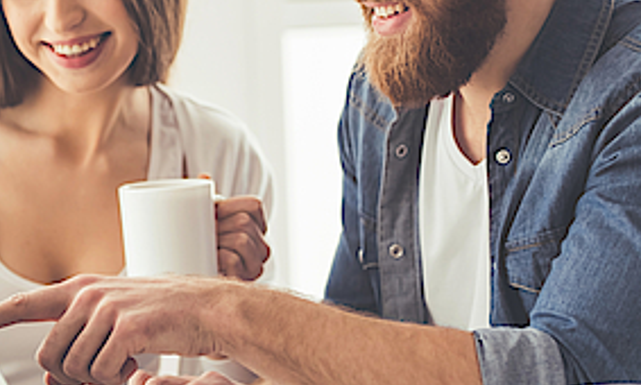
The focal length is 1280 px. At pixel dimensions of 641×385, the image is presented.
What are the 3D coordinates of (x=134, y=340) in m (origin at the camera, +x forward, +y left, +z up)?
(1.06, 0.16, -0.12)

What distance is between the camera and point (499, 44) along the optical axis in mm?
1525

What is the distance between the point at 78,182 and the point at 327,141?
1.06 metres

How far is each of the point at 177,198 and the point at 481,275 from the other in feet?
1.56

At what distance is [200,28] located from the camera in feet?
8.29

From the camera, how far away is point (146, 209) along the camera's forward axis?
1239 mm

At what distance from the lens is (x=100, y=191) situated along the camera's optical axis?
6.11 ft

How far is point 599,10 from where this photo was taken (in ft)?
4.81

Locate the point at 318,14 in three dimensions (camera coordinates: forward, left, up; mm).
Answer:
(2732, 5, 380)

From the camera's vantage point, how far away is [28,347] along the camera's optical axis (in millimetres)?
1723

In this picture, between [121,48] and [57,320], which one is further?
[121,48]

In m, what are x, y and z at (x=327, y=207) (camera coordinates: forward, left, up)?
(2.84, -0.01, -0.03)

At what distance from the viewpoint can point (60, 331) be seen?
3.53ft

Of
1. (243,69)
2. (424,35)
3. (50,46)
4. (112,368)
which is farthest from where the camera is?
(243,69)

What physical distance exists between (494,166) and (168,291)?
53cm

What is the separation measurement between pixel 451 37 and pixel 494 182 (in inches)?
6.9

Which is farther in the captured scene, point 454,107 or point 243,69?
point 243,69

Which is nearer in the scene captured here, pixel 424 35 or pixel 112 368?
pixel 112 368

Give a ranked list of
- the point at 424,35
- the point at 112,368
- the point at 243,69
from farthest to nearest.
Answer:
the point at 243,69 → the point at 424,35 → the point at 112,368

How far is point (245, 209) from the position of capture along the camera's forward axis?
1.45 metres

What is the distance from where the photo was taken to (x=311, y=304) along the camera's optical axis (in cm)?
114

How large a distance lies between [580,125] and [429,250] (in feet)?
1.09

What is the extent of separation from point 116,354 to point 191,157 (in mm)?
870
